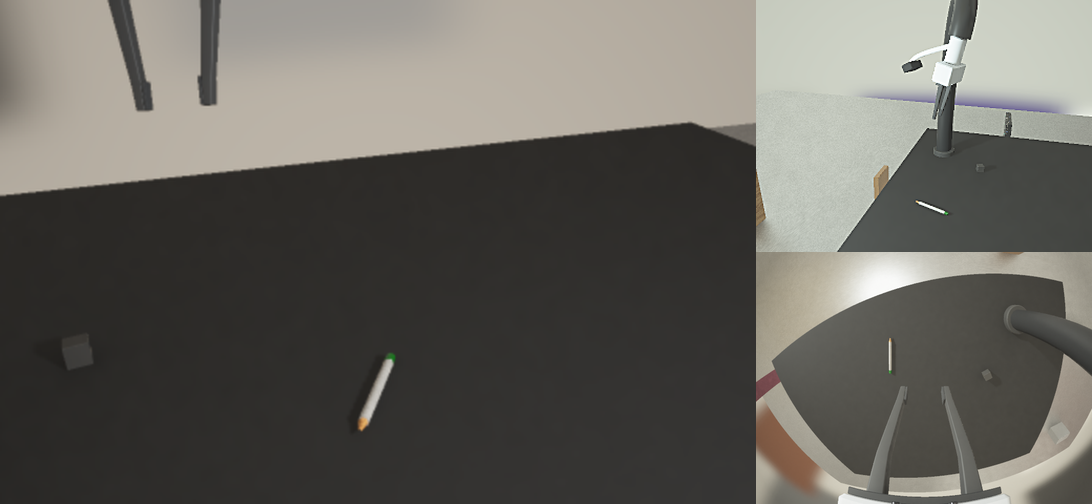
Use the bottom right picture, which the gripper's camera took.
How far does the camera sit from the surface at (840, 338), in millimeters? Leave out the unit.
380

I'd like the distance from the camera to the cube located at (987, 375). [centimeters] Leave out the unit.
39.9

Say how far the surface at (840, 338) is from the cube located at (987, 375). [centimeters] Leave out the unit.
47.8

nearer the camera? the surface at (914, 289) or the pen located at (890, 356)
surface at (914, 289)

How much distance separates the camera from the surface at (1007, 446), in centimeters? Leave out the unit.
61.8

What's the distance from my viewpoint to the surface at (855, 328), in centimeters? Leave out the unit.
36.6

